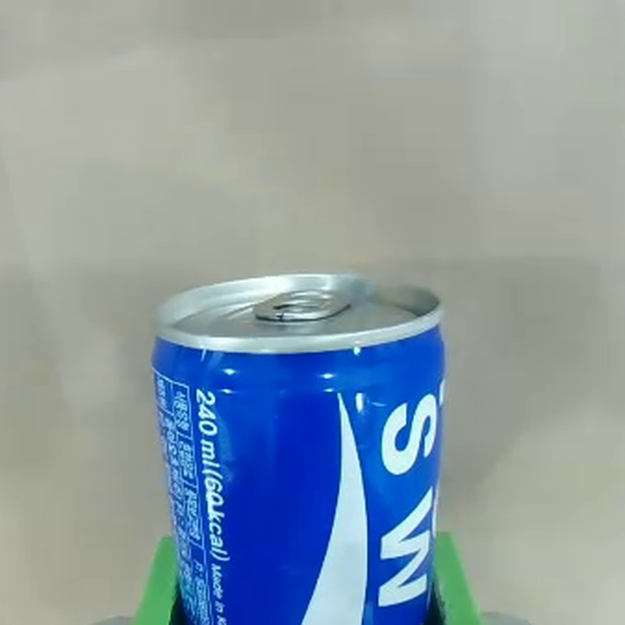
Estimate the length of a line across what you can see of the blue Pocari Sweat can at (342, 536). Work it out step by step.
Actual size ≈ 4.3 cm
Edge pixels: (178, 549), (433, 530)
Apparent size = √((433 − 178)² + (549 − 530)²) = 256 px
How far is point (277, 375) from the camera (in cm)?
9.3
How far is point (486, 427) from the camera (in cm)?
16.1
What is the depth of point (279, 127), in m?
0.15
